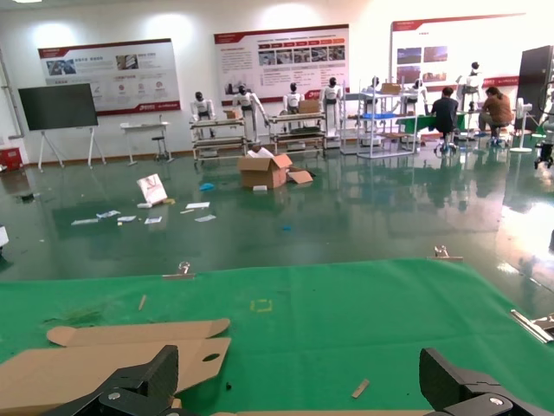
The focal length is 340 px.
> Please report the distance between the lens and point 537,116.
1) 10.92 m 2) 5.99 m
2) 5.99 m
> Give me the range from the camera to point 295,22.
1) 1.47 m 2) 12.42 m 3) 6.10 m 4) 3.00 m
3) 6.10 m
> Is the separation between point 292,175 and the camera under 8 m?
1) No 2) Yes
2) Yes
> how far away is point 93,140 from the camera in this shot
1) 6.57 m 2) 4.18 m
1) 6.57 m
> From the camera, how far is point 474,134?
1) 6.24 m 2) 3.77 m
1) 6.24 m
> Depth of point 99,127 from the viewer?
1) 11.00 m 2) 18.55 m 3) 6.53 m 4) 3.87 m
3) 6.53 m
